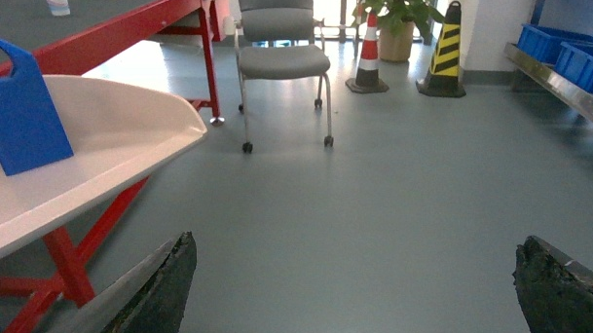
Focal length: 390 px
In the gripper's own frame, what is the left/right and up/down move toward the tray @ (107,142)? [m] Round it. Move 0.19m left and 0.08m down.
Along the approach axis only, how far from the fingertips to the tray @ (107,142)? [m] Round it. Close to 0.20m.
